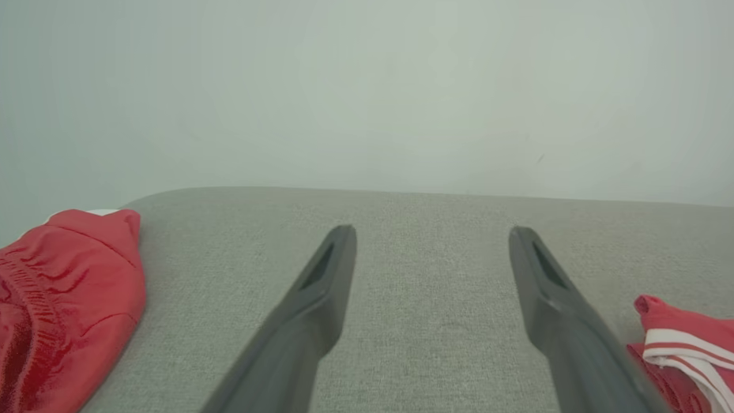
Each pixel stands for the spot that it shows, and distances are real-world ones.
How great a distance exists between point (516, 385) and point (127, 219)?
0.368 meters

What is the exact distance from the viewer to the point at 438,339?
250 millimetres

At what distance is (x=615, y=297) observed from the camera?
279mm

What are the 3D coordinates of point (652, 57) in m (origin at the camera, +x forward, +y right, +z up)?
(0.554, 0.452, 0.240)

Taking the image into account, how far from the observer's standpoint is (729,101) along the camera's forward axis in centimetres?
56.9

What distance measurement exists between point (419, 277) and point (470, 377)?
0.099 metres

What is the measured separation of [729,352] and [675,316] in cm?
3.4

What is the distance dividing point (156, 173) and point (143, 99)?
0.122 metres

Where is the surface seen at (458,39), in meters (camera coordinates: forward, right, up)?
(0.570, 0.139, 0.251)

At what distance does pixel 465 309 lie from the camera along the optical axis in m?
0.273

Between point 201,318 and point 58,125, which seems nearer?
point 201,318

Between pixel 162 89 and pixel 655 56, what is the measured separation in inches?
30.49

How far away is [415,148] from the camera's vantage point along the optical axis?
645 mm

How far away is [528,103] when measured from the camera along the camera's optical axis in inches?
23.62

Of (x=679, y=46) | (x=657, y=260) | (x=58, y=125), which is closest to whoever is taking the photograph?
(x=657, y=260)

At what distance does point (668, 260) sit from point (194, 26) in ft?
2.212

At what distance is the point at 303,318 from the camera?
7.7 centimetres

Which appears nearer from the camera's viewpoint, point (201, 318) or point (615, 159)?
point (201, 318)

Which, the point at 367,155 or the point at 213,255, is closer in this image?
the point at 213,255

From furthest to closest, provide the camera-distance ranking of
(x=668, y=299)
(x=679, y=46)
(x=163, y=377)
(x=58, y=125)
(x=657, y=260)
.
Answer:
(x=58, y=125)
(x=679, y=46)
(x=657, y=260)
(x=668, y=299)
(x=163, y=377)

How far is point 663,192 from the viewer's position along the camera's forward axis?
641mm

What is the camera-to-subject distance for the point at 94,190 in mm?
715

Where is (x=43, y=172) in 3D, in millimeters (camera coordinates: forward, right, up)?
(707, -546, 57)
